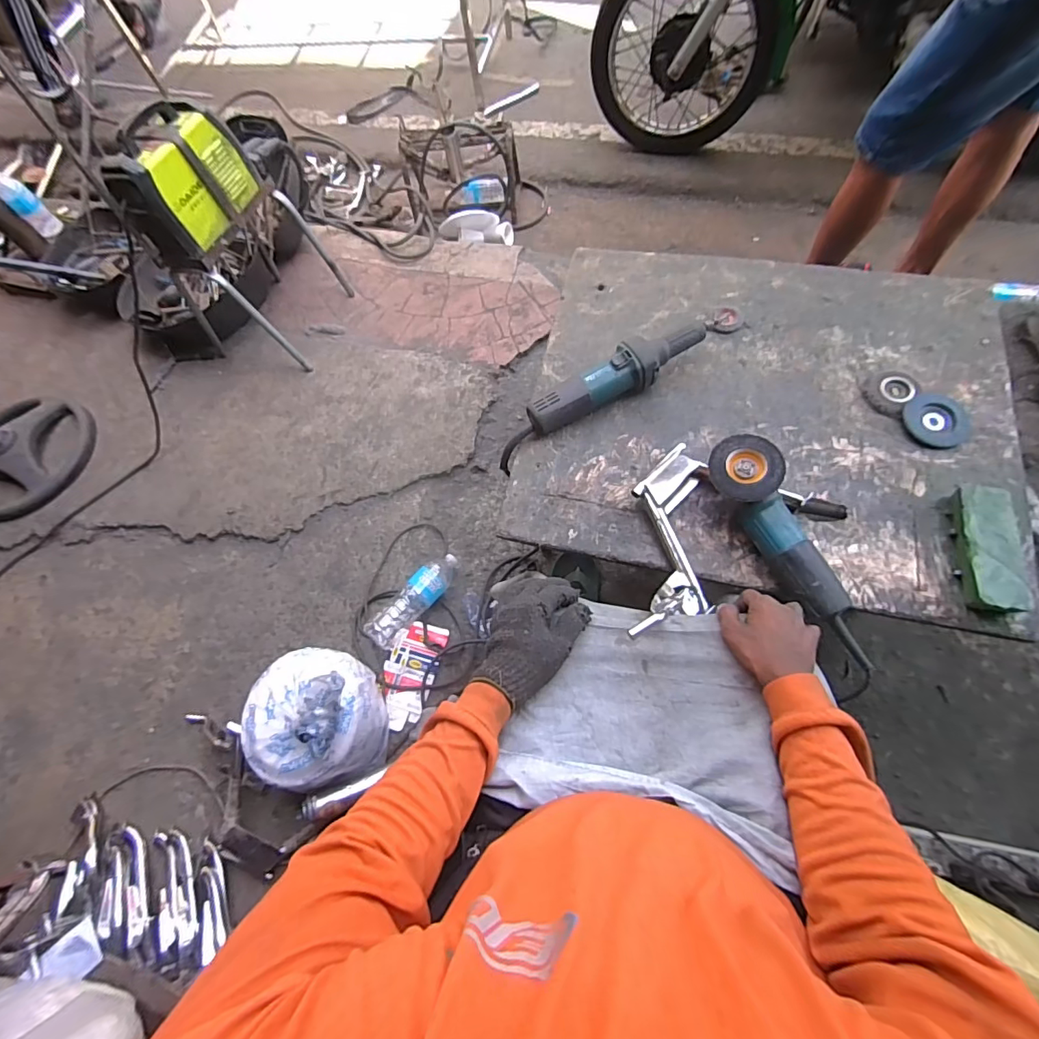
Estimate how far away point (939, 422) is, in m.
0.769
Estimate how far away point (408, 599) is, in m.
1.078
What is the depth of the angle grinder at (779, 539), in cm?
69.0
